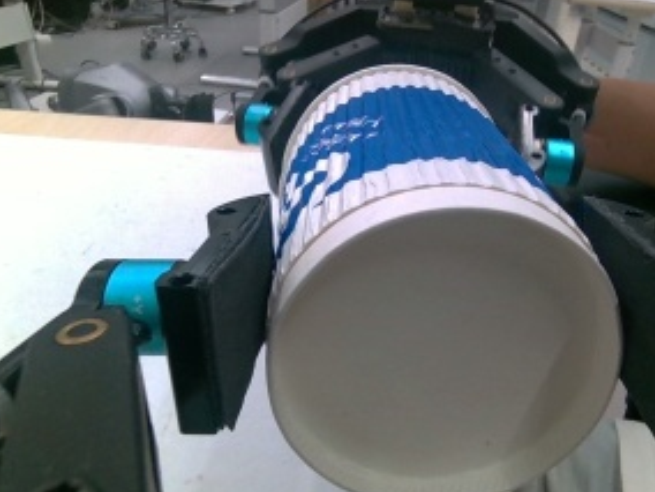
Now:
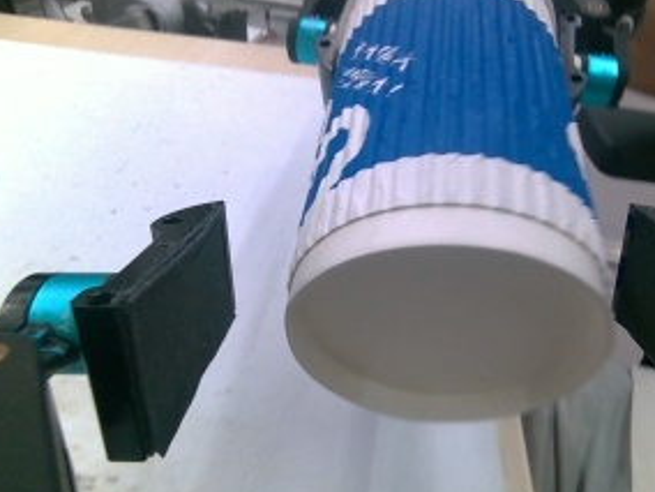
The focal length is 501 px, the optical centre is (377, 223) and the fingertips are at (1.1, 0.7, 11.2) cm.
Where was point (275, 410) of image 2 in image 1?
out of view
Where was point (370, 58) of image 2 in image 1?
[341, 127]
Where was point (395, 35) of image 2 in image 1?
[362, 112]
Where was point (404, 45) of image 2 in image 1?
[373, 114]
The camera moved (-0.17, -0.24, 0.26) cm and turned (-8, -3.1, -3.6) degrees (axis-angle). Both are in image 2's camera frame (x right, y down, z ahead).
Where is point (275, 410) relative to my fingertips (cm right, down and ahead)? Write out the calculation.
Same point in image 1: out of view, so can't triangulate
Depth by eye: about 21.9 cm
Right of the camera = (x - centre x) * depth / focal length = (275 - 377) * 21.9 / 501 = -4.5 cm
Down from the camera = (y - centre y) * depth / focal length = (410 - 223) * 21.9 / 501 = 8.2 cm
From the fingertips = (right, down, depth) - fingertips = (-4.5, 8.2, 21.9) - (1.1, 0.7, 11.2) = (-5.6, 7.5, 10.7) cm
Would the fingertips close on that exact spot? no
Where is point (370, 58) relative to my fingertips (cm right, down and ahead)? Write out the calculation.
Same point in image 1: (341, 127)
Lens distortion: small
Without the rotation = (341, 127) rotated by (8, 3.1, 3.6) degrees = (376, 51)
Parallax in y = 51 - 58 = -7 px, too small to triangulate
Depth by eye: about 12.8 cm
Right of the camera = (x - centre x) * depth / focal length = (370 - 377) * 12.8 / 501 = -0.2 cm
Down from the camera = (y - centre y) * depth / focal length = (58 - 223) * 12.8 / 501 = -4.2 cm
From the fingertips = (right, down, depth) - fingertips = (-0.2, -4.2, 12.8) - (1.1, 0.7, 11.2) = (-1.3, -4.9, 1.6) cm
Would the fingertips close on that exact spot? no
